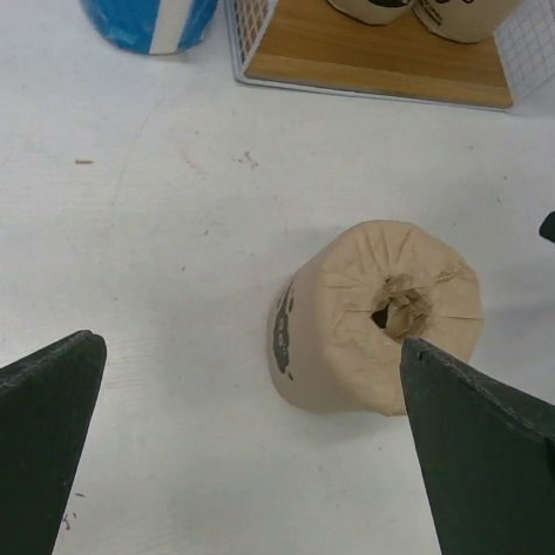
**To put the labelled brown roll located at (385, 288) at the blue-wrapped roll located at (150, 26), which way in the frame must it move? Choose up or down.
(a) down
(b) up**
(b)

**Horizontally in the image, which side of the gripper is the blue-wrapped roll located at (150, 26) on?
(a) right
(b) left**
(b)

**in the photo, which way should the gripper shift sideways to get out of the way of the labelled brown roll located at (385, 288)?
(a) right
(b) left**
(b)

